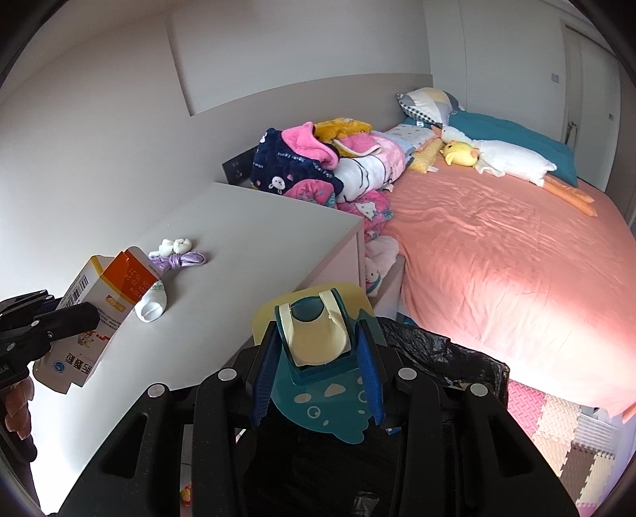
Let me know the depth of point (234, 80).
0.55 m
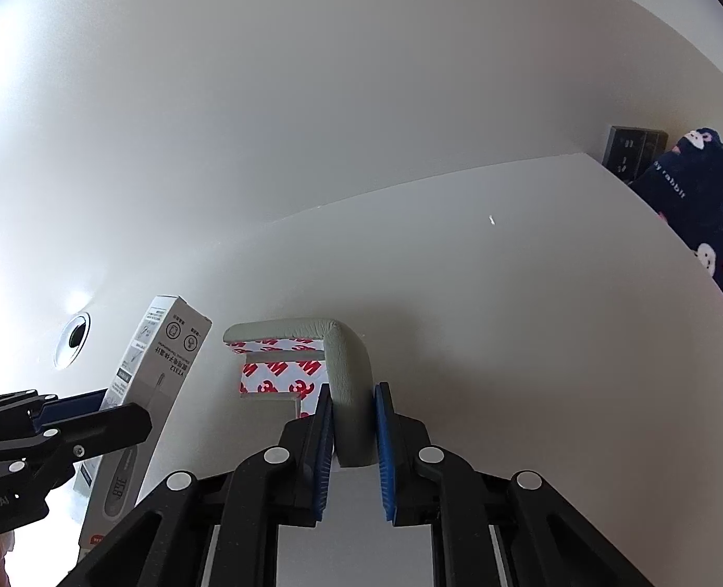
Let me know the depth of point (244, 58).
0.15 m
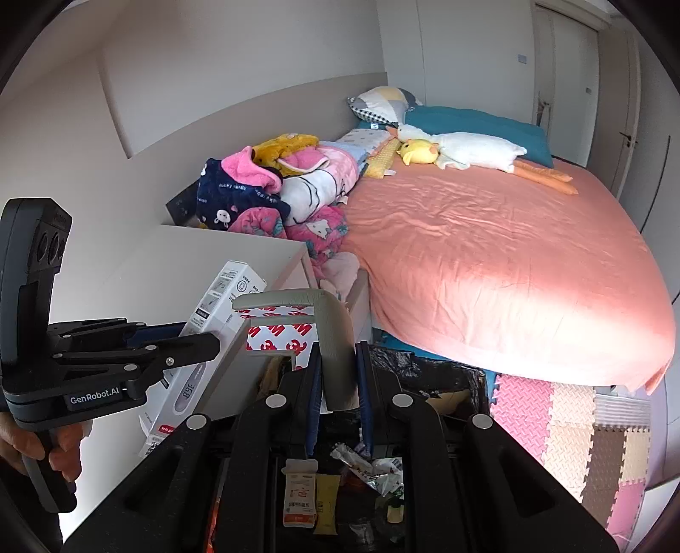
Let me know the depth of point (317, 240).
0.74 m
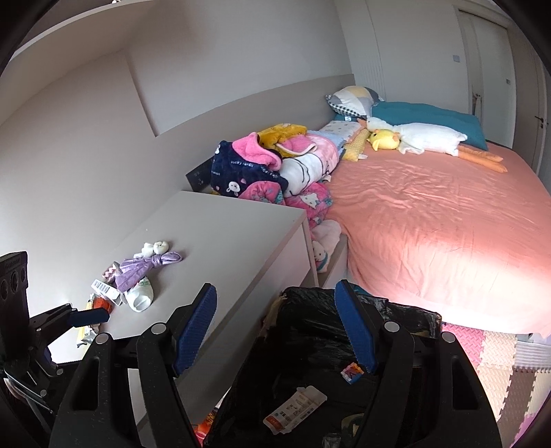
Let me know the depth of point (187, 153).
0.69 m
